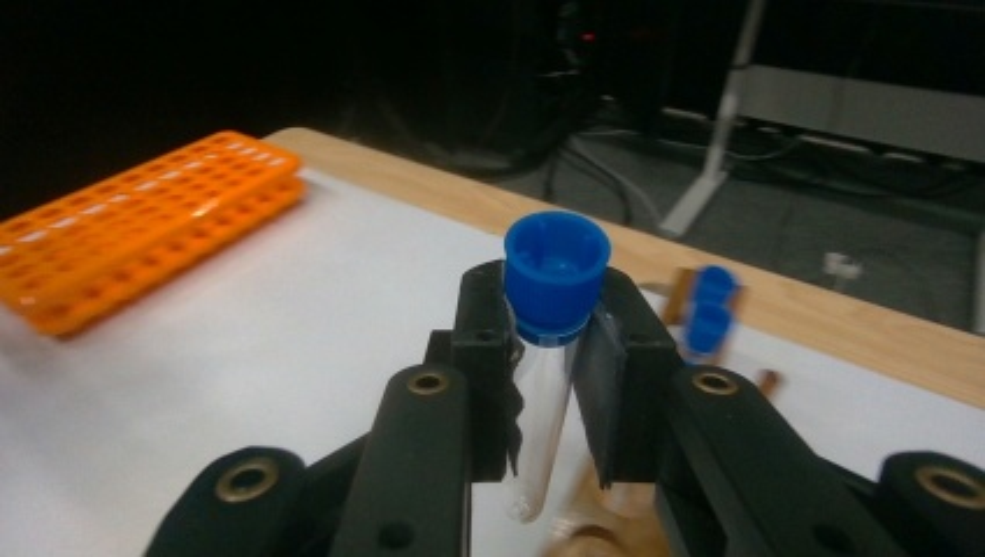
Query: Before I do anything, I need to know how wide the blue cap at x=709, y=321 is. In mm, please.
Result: 14 millimeters
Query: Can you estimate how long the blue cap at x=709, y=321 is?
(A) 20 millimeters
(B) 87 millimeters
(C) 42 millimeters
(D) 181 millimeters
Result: (A) 20 millimeters
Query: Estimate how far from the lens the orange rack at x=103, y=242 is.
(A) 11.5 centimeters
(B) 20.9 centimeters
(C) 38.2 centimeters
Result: (C) 38.2 centimeters
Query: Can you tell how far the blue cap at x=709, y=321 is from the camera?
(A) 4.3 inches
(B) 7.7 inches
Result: (B) 7.7 inches
